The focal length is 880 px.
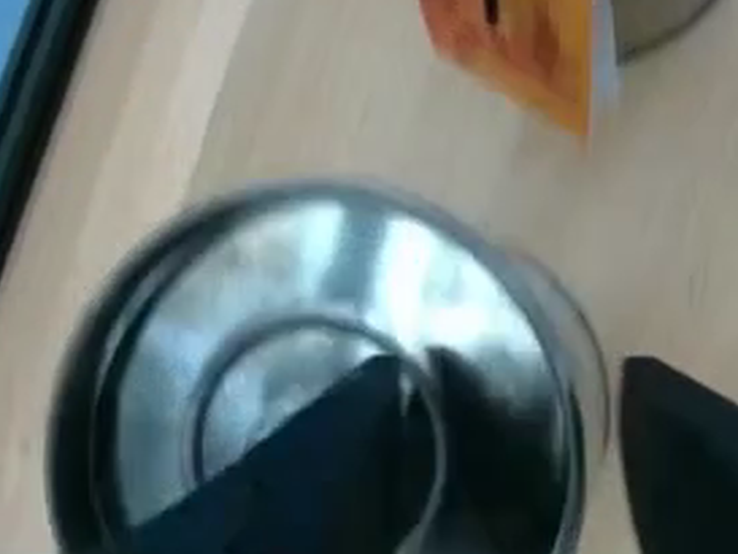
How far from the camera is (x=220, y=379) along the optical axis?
0.108m

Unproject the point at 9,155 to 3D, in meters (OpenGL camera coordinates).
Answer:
(-0.154, 0.053, -0.385)

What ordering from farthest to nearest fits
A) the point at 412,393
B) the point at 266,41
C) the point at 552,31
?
the point at 266,41 > the point at 552,31 > the point at 412,393

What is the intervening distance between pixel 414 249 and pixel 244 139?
12.9 centimetres

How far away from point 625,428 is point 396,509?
0.028 meters

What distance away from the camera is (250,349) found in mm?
107

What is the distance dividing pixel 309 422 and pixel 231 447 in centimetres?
2.6

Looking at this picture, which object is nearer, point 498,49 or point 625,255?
point 498,49

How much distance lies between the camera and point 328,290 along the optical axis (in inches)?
4.10

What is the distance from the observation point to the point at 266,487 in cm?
7.1

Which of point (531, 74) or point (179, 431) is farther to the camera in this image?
point (531, 74)

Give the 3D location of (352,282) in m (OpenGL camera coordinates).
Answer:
(-0.002, -0.001, -0.103)

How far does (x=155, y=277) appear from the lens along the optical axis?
110mm

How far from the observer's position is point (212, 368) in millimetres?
108

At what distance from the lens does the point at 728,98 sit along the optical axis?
181 mm

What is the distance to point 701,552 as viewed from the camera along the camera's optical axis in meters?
0.080

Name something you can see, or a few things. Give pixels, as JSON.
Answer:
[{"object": "cup", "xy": [325, 382]}]

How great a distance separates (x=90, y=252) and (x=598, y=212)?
0.259 meters
